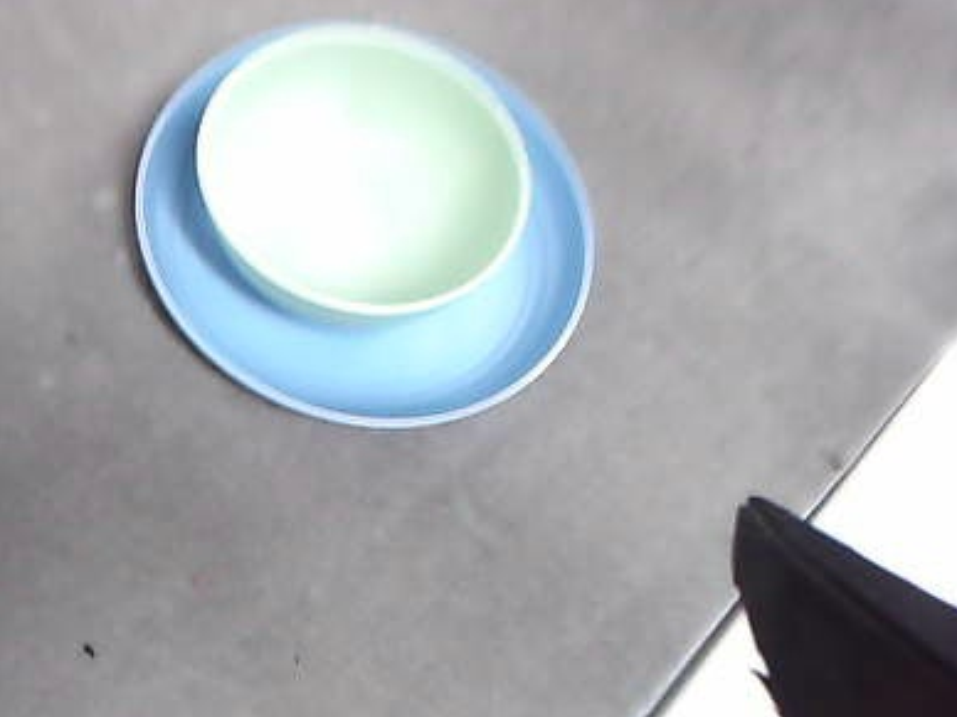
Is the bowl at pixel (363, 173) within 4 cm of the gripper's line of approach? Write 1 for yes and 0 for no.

0

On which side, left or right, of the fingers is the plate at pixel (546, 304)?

Right.

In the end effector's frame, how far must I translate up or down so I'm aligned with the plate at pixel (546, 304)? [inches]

4.5 in down.

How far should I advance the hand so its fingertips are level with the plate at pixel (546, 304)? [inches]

13.6 in.

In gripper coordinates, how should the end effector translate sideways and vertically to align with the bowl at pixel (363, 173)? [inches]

0.6 in right, 2.7 in down.

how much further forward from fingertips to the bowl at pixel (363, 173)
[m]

0.396 m.

